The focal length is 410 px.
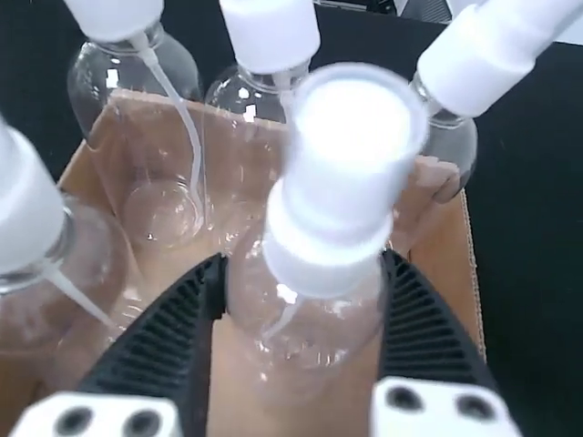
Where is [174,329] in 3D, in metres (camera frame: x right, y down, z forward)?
(-0.027, 0.028, 0.099)

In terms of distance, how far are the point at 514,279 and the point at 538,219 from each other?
43 millimetres

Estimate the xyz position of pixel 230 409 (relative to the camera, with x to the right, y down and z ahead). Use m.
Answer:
(-0.022, 0.077, 0.163)

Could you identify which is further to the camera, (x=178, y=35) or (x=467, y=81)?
(x=178, y=35)

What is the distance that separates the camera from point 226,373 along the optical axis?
169 millimetres

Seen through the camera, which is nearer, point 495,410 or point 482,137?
point 495,410

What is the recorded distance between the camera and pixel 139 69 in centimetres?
12.8

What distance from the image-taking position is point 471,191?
231 mm

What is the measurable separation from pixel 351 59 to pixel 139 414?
0.26 meters

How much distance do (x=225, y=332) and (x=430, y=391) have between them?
4.52 inches

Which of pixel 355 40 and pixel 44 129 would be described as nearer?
pixel 44 129

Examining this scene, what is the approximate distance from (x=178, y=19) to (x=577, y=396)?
0.982 feet

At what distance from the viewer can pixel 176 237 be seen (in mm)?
195

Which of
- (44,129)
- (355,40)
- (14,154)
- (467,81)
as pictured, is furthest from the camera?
(355,40)

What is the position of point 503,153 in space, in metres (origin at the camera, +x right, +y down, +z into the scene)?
(0.129, -0.036, 0.248)

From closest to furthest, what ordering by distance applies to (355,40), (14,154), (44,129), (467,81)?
1. (14,154)
2. (467,81)
3. (44,129)
4. (355,40)

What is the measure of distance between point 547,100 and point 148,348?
0.29 metres

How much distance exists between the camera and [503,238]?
8.60 inches

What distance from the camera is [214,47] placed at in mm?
261

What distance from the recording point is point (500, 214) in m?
0.23

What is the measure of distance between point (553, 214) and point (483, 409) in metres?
0.19

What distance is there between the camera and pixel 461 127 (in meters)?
0.13

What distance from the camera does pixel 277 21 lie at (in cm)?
10.3
